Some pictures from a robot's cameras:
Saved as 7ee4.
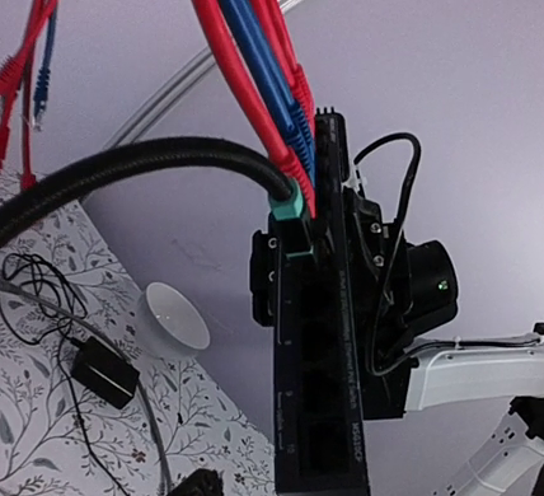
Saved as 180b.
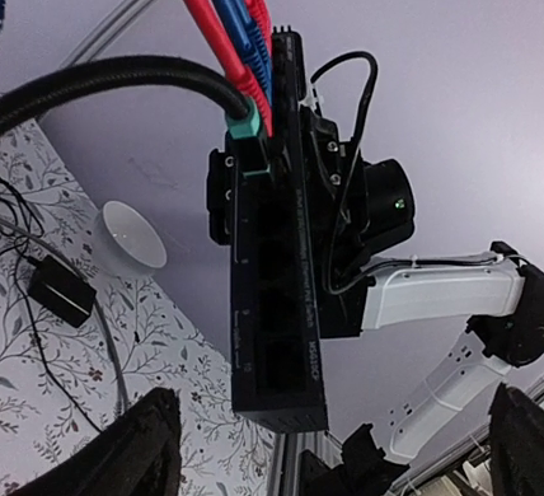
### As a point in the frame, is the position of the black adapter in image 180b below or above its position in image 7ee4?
above

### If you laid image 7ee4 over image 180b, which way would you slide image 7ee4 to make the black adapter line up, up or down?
up

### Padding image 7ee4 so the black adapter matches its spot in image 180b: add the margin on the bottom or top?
bottom

